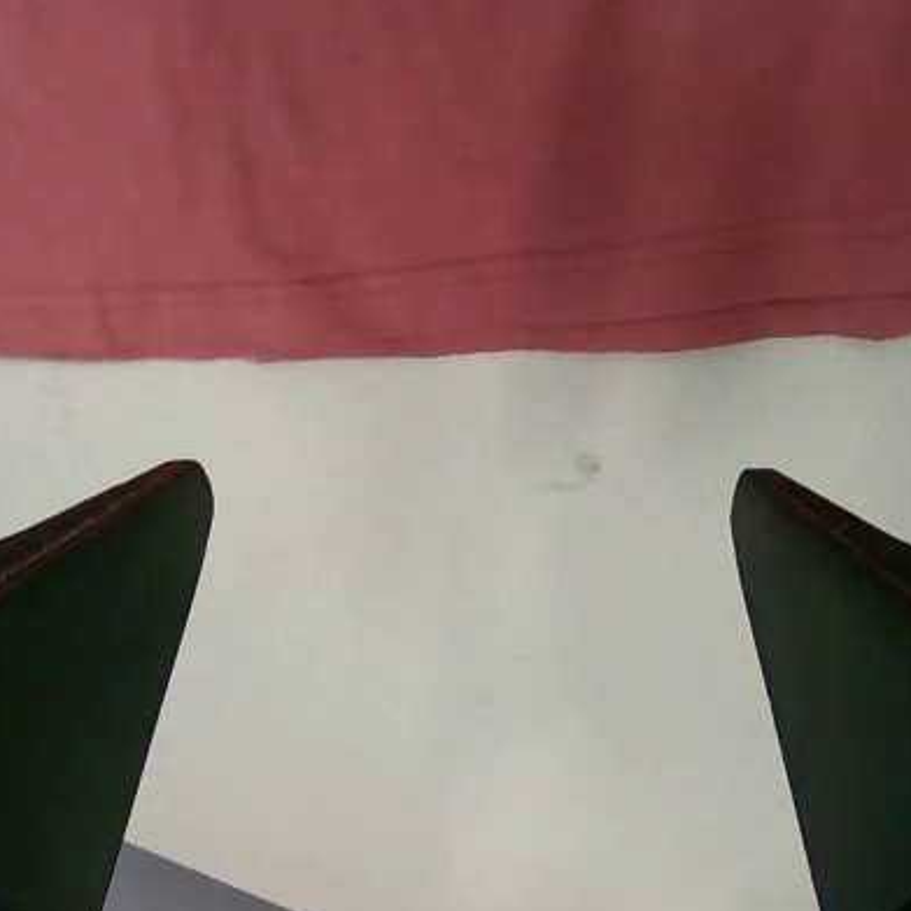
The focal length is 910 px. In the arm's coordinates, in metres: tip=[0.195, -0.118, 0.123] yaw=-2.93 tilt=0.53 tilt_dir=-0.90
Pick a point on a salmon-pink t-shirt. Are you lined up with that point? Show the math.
Salmon-pink t-shirt: at (136, 80)
Where the gripper would land: (587, 288)
Gap right in the image ≈ -0.133 m
Gap up in the image ≈ 0.051 m
Image right, in the arm's axes = (cos(yaw), sin(yaw)) = (cos(-2.93), sin(-2.93)) = (-0.978, -0.210)
Image up, in the arm's axes = (-sin(yaw), cos(yaw)) = (0.210, -0.978)
Move = gap right × image right + gap up × image up = -0.133 × (-0.978, -0.210) + 0.051 × (0.210, -0.978) = (0.141, -0.022) m
Target = tip + move = (0.195, -0.118) + (0.141, -0.022) = (0.336, -0.140) m
Distance to move = √(0.141² + (-0.022)²) = 0.143 m
Lined up (within 0.02 m)? 0.143 ≥ 0.02, so no
